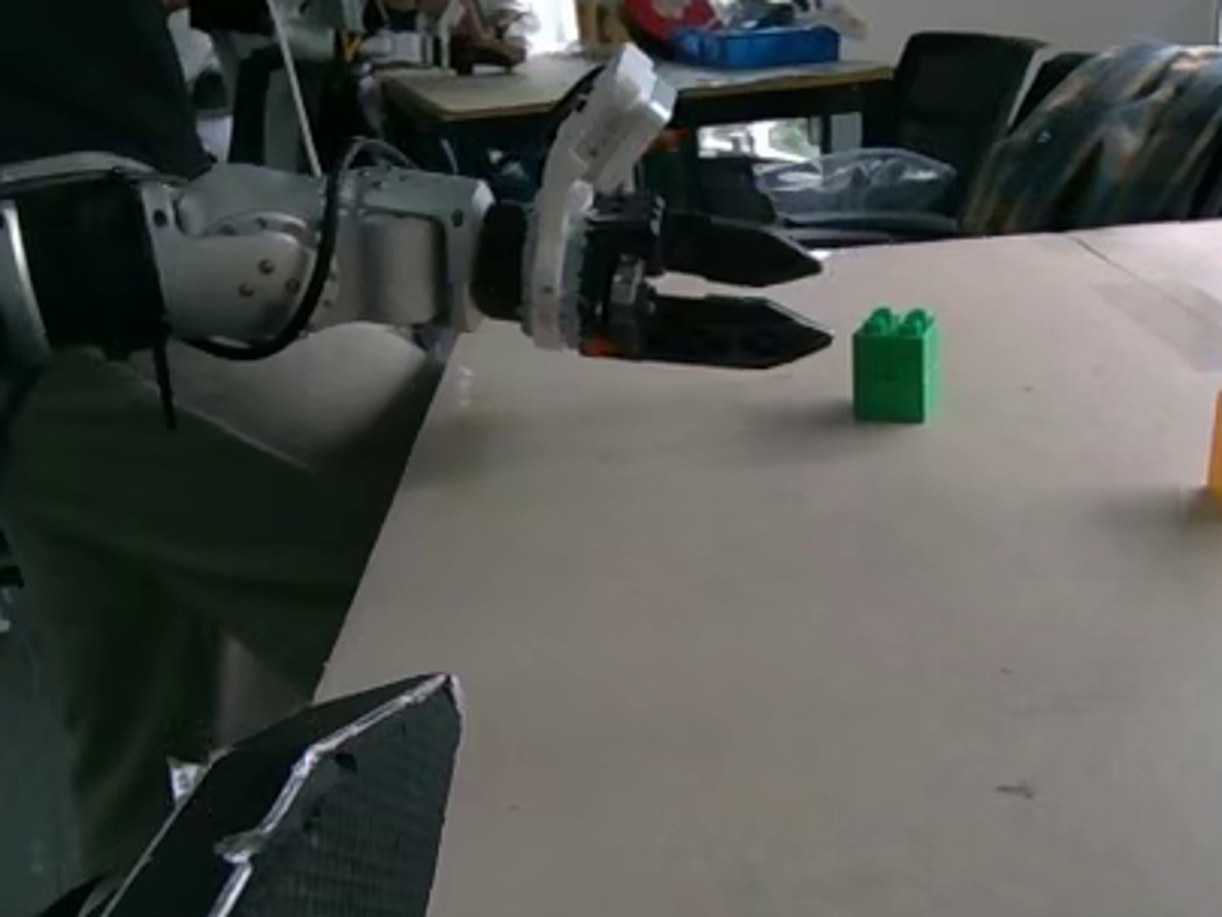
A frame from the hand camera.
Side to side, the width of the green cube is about 3.4 cm.
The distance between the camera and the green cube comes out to 48.4 cm.
